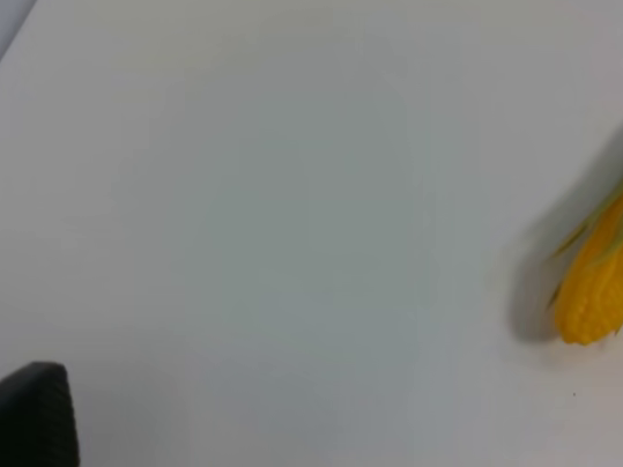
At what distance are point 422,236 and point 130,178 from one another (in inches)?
7.10

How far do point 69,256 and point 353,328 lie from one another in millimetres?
166

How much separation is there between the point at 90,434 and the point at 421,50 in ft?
1.032

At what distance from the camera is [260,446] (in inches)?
13.81

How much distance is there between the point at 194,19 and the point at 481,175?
8.79 inches

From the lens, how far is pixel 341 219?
1.375 feet

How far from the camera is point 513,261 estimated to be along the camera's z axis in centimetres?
40.6

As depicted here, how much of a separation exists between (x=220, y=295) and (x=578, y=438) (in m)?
0.203

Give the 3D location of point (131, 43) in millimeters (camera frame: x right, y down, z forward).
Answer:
(-121, -128, 481)

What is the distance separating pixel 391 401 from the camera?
36.3 centimetres

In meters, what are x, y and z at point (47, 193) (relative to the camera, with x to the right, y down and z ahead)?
(-0.156, -0.024, 0.427)

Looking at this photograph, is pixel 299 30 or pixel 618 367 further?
pixel 299 30

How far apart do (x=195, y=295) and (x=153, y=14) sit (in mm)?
214

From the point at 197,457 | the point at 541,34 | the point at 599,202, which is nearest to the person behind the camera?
the point at 197,457

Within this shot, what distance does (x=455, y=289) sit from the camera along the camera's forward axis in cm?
39.7

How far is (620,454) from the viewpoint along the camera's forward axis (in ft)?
1.152

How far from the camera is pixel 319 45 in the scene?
1.571 ft

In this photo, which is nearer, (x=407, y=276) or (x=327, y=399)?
(x=327, y=399)

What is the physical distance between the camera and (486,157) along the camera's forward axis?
0.440m

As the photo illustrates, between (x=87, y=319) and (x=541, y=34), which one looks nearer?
(x=87, y=319)

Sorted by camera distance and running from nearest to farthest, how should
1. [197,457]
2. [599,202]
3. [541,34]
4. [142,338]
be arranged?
[197,457] < [142,338] < [599,202] < [541,34]

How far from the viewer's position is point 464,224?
16.45 inches

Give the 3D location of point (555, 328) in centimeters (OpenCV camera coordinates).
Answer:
(13.5, 5.3, 38.5)
